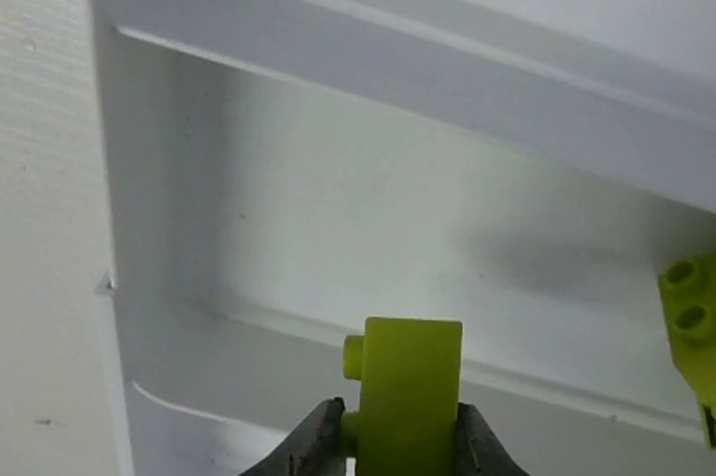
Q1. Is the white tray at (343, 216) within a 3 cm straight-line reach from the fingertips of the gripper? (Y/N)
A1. N

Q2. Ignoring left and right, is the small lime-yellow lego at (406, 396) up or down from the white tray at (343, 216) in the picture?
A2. down

